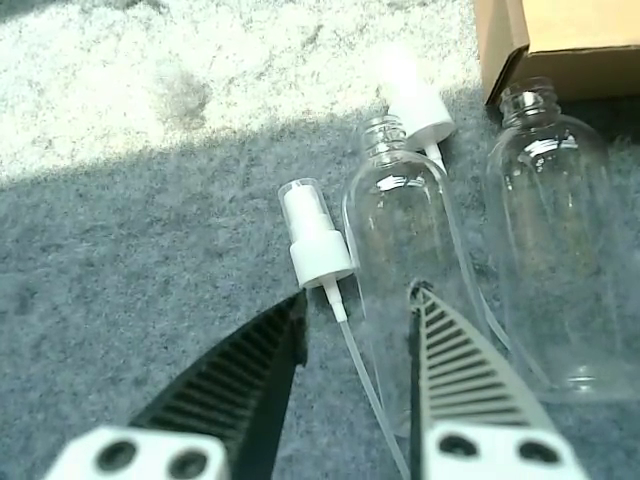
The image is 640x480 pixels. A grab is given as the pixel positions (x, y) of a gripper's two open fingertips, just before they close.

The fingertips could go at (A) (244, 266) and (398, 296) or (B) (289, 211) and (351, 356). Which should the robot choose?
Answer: A

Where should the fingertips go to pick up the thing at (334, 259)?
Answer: [[267, 186], [380, 319]]

